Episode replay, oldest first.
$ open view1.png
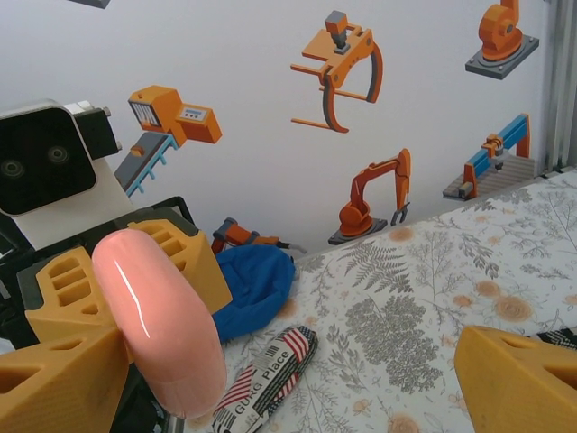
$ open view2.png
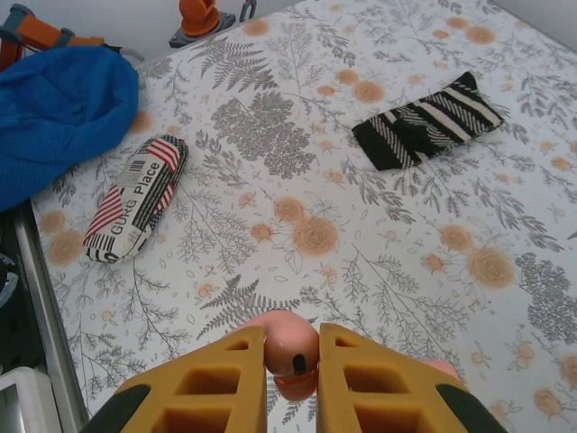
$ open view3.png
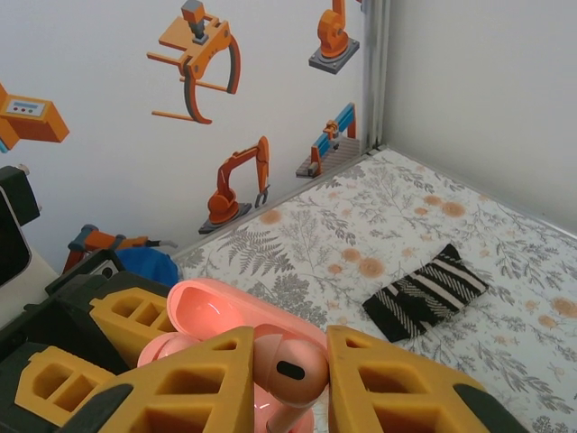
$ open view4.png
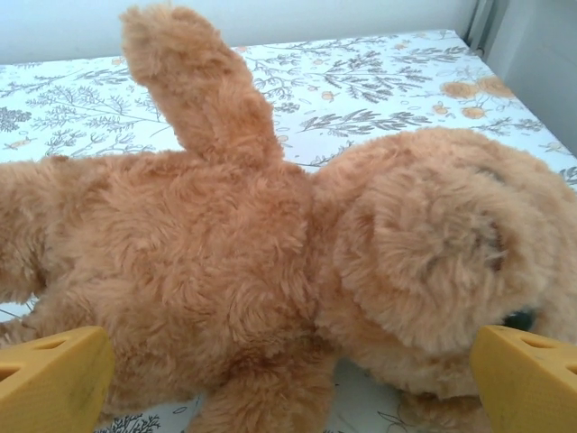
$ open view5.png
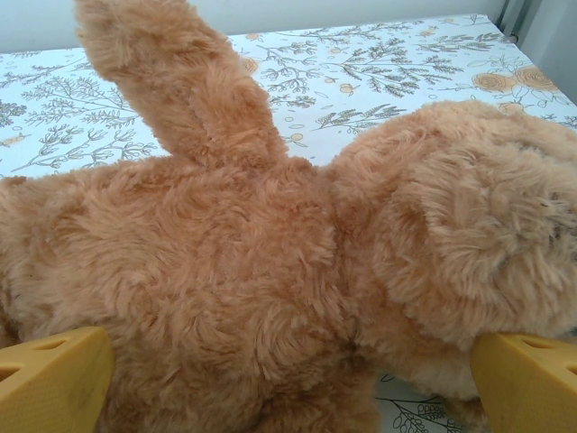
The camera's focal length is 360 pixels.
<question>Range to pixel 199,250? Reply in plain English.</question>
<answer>Pixel 199,250 has a depth from the camera of 3.9 inches.</answer>
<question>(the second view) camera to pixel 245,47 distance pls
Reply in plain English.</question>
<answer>Measured from the camera, pixel 245,47 is 20.7 inches away.</answer>
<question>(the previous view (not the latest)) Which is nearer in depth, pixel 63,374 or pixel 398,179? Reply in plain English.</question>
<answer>Of pixel 63,374 and pixel 398,179, the shallower in depth is pixel 63,374.</answer>
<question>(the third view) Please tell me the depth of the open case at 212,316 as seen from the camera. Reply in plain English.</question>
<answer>The scene depth at the open case at 212,316 is 4.7 inches.</answer>
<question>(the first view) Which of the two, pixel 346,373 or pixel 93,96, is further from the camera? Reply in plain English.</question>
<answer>Between pixel 346,373 and pixel 93,96, the object deeper in the scene is pixel 93,96.</answer>
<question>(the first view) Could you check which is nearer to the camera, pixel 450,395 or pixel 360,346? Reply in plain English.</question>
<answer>Comparing how far pixel 450,395 and pixel 360,346 are from the camera, the nearer is pixel 450,395.</answer>
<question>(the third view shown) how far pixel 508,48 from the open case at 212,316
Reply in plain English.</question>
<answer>The direct distance between pixel 508,48 and the open case at 212,316 works out to 25.8 inches.</answer>
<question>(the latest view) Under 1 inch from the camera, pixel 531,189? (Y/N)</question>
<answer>N</answer>
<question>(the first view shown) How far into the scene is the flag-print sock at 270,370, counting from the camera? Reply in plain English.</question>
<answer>Looking through the camera, the flag-print sock at 270,370 is about 16.7 inches away.</answer>
